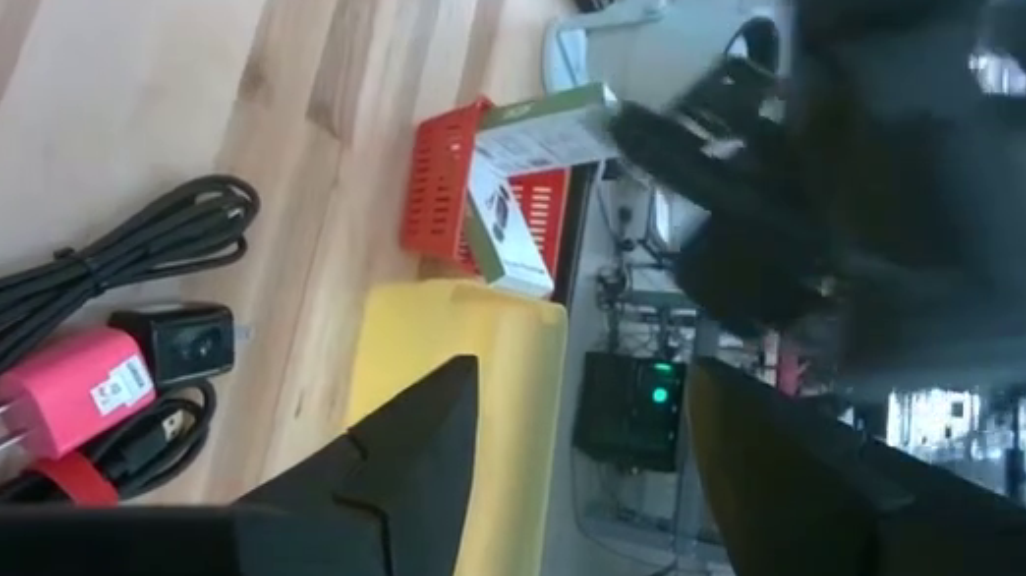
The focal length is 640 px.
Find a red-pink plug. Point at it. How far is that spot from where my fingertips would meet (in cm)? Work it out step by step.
Where the fingertips would meet: at (587, 377), depth ≈ 10.9 cm
Red-pink plug: at (79, 386), depth ≈ 22.7 cm
Ahead = object depth - fingertip depth = 22.7 - 10.9 = 11.8 cm
Right of the fingertips ≈ -17.1 cm
Down from the fingertips ≈ 2.4 cm
Straight-line distance = √(ahead² + right² + down²) = √(11.8² + (-17.1)² + 2.4²) = 20.9 cm
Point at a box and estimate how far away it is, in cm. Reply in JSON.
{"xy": [543, 134], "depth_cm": 42.1}
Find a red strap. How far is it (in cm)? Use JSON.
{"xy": [71, 470], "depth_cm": 23.5}
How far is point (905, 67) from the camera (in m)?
0.17
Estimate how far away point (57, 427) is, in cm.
22.1
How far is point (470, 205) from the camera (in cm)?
42.5
